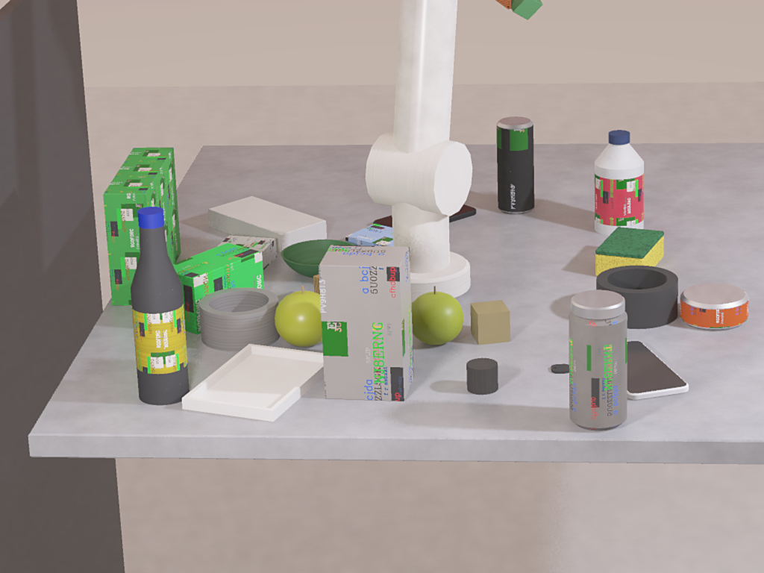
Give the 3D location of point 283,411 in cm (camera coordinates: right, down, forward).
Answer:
(-11.5, 14.5, 263.7)

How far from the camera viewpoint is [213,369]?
9.088ft

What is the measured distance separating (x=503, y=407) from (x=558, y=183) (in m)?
0.85

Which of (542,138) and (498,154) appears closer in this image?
(498,154)

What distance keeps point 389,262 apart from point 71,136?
110.7 centimetres

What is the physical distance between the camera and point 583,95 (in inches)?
286.99

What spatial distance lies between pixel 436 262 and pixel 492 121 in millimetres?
4120

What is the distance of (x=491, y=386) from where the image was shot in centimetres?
266.6

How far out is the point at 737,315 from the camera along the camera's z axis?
2.83m

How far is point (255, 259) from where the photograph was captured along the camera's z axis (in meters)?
2.94

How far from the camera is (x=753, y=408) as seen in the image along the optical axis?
2601 mm

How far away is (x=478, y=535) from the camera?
4.38 metres

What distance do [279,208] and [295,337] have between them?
1.619 ft

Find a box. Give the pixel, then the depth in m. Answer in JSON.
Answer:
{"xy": [121, 205], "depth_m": 2.941}

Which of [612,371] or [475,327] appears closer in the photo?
[612,371]

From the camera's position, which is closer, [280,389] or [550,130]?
[280,389]

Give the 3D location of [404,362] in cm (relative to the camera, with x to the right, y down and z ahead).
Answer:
(2.7, 8.9, 265.2)

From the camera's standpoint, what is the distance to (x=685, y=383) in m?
2.66
